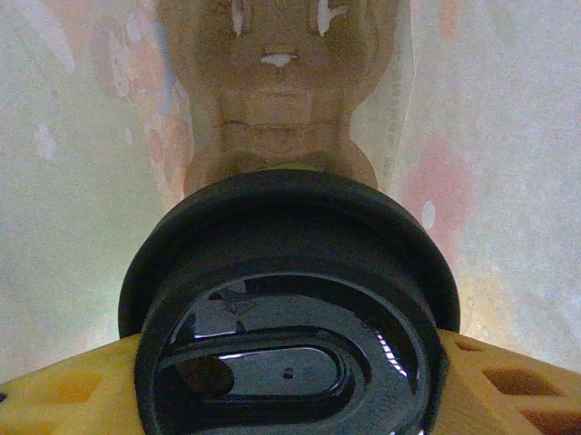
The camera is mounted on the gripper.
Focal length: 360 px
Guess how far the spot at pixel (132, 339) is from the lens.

Close to 8.5 centimetres.

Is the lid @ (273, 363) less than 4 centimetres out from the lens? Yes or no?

No.

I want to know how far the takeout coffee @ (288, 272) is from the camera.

Depth: 6.5 centimetres.

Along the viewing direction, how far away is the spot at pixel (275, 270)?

Estimated at 6.5 centimetres.

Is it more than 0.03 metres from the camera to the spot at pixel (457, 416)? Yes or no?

Yes.

